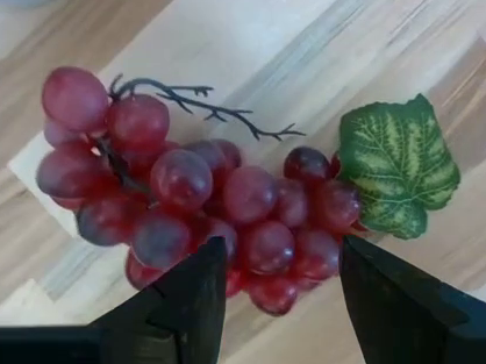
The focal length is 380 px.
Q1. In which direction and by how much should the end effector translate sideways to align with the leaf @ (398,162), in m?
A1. 0.046 m to the right

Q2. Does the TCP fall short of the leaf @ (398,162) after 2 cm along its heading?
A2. yes

